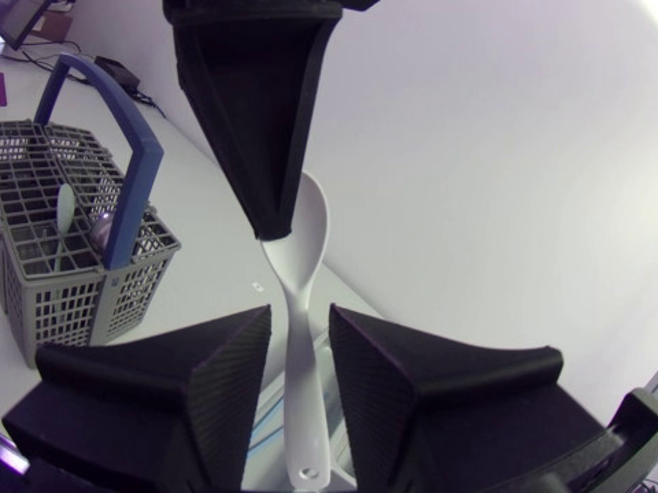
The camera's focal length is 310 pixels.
Query: What's the camera's distance to the surface at column 358, row 104? Tell me briefly.
Result: About 0.658 m.
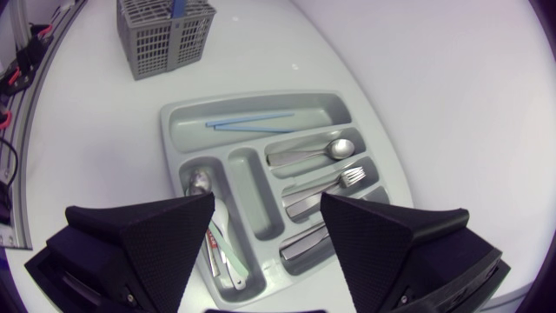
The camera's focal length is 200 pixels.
Query: What's the camera's distance to the surface at column 250, row 73? Tell me briefly.
Result: About 0.398 m.
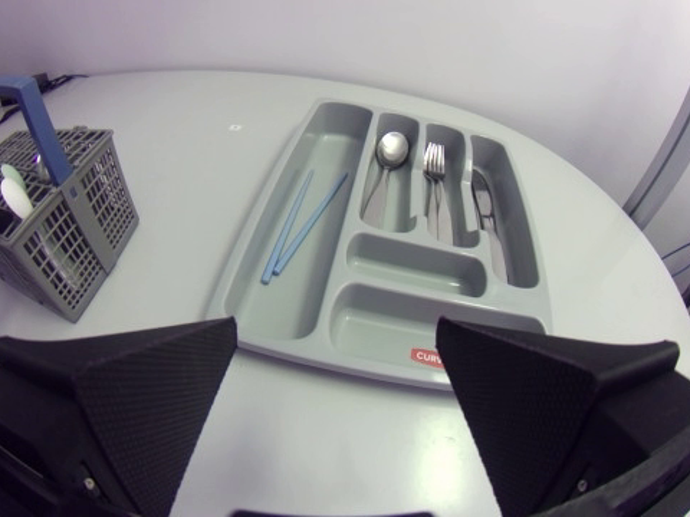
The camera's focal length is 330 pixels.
Query: What's the camera's distance to the spoon at column 393, row 148? Tell me briefly.
Result: About 0.419 m.
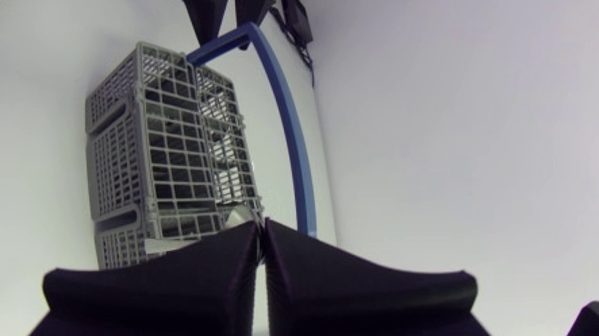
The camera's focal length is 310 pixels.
Query: What's the camera's distance to the basket at column 162, row 150? Tell me briefly.
Result: About 0.237 m.
